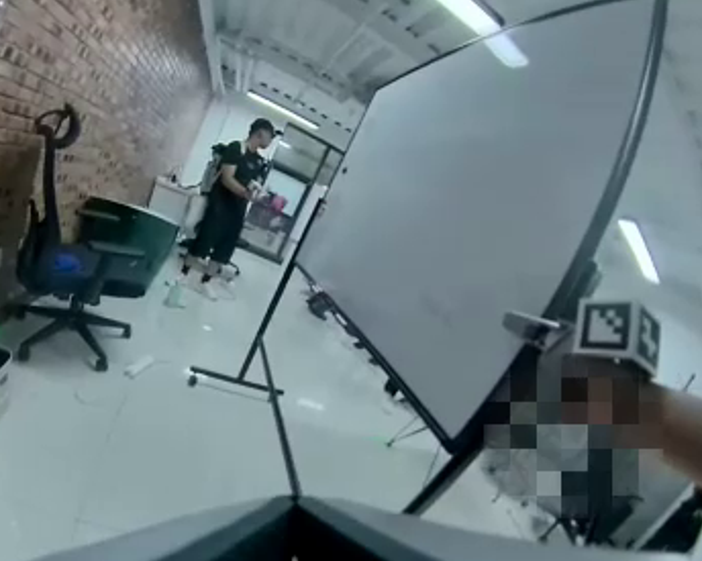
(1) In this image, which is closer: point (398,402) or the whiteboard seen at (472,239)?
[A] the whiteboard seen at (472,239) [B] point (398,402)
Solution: [A]
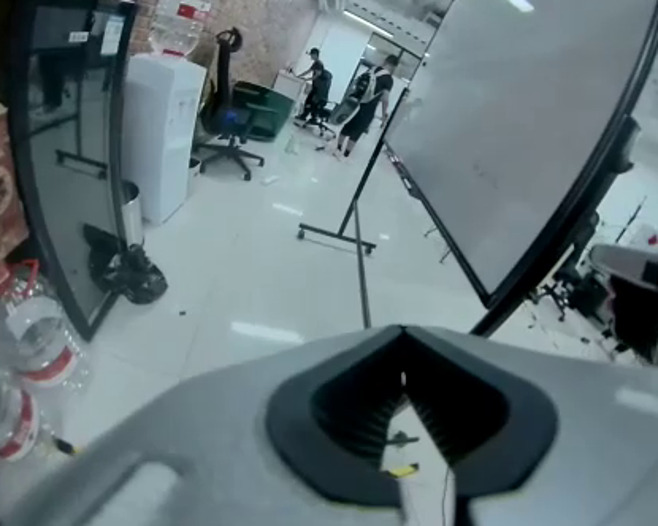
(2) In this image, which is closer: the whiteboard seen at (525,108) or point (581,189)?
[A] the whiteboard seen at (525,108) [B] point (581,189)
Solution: [B]
